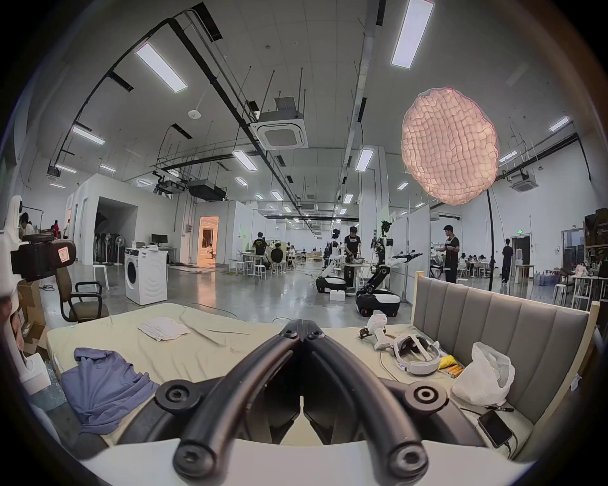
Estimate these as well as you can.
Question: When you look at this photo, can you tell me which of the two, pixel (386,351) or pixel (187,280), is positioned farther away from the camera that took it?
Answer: Pixel (187,280) is the more distant one.

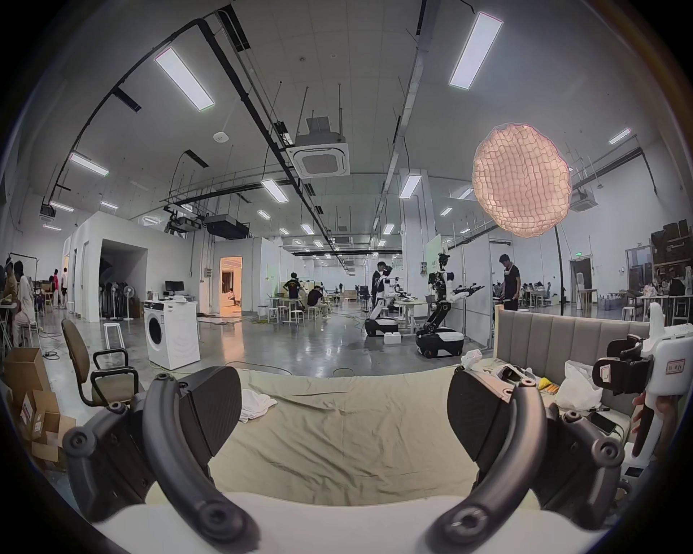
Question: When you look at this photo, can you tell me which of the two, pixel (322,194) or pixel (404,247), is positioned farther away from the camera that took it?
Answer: Pixel (322,194) is the more distant one.

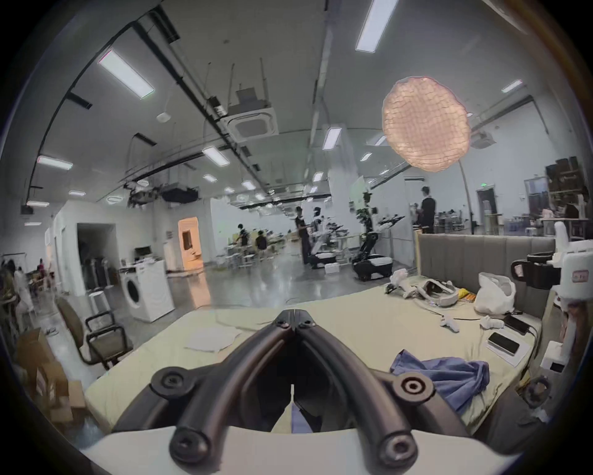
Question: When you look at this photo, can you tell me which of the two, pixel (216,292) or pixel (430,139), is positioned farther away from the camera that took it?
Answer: Pixel (216,292) is the more distant one.

